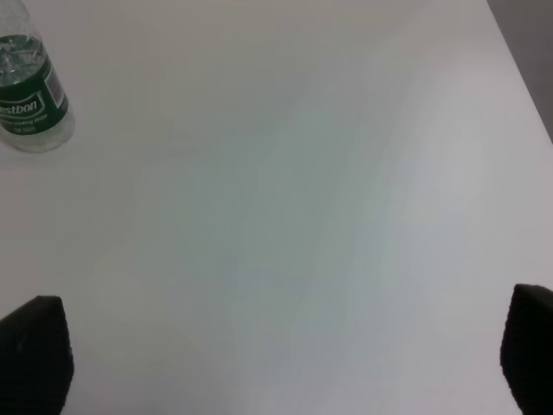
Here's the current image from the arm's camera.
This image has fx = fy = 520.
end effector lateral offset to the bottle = Left 16.4 cm
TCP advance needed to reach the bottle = 24.7 cm
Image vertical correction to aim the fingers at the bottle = Up
